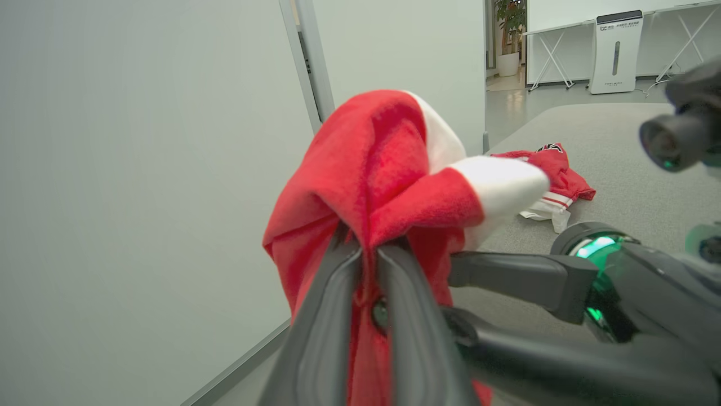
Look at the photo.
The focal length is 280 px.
The spot at column 661, row 190 is how far from the camera, in cm? A rough figure will do. Answer: 40 cm.
The spot at column 555, row 88 farther than the spot at column 561, row 101 by, in cm? A rough figure will do. Answer: 45 cm.
So how far away from us is the spot at column 232, row 184 in this picture, in cm? A rough figure will do. Answer: 55 cm.
How far away from the viewer does the spot at column 419, row 61 sit, in cm? A rough figure will do. Answer: 88 cm.
How far would I have to move to get from the spot at column 561, row 101 to the spot at column 130, row 214 in a straight line, in cm? A rough figure will do. Answer: 297 cm.
The spot at column 172, row 146 closer than 20 cm to the lens? Answer: No.
I need to know: is the spot at column 130, row 214 over 27 cm from the camera? Answer: Yes.
